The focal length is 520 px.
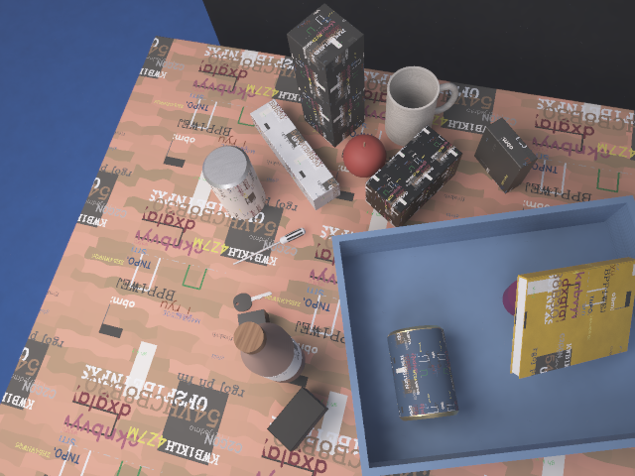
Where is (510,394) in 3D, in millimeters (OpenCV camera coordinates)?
(254, 206, 683)

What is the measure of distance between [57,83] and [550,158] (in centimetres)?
155.4

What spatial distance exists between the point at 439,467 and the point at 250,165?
0.44 m

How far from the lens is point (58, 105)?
5.456 feet

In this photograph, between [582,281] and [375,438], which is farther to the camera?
[375,438]

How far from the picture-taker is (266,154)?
2.744ft

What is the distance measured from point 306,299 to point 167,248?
0.23m

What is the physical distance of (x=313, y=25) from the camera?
0.66 metres

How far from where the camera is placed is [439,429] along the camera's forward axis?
0.68 meters

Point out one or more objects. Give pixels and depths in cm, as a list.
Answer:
- key (246, 300): 75.7 cm
- box (329, 72): 65.4 cm
- can (234, 181): 68.8 cm

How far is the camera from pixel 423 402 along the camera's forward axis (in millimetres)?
621

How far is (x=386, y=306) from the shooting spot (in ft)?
2.41

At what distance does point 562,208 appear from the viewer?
684mm

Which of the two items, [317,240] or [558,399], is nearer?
[558,399]

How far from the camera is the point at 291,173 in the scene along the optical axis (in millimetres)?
795

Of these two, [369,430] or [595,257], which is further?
[595,257]

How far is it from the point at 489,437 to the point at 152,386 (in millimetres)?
462

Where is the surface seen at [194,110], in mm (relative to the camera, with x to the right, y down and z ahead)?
(-207, -216, 876)
